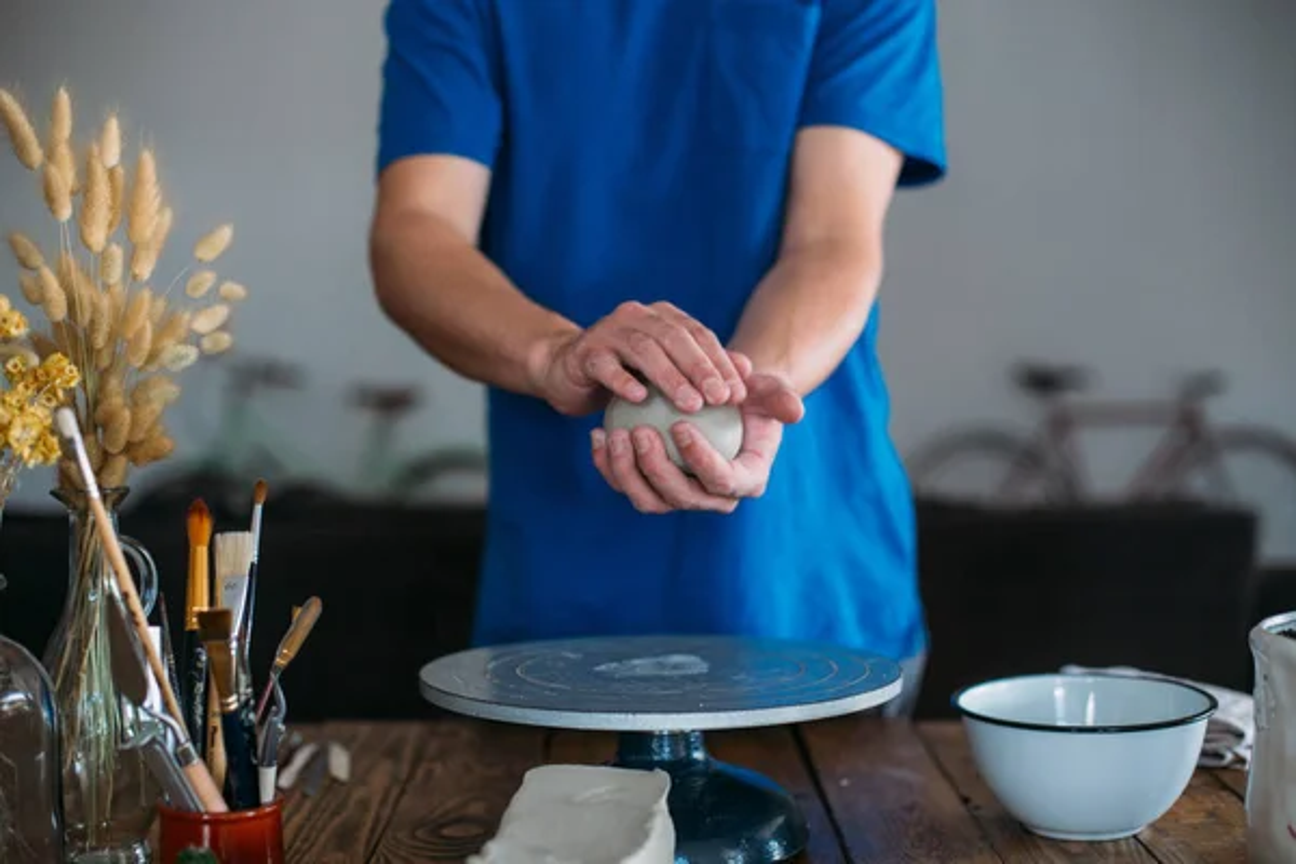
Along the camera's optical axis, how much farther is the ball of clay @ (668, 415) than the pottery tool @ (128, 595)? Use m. About 0.35 m
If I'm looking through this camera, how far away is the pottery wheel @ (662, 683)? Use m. About 1.43 m
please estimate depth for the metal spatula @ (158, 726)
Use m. About 1.26 m
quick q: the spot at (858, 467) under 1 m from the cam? No
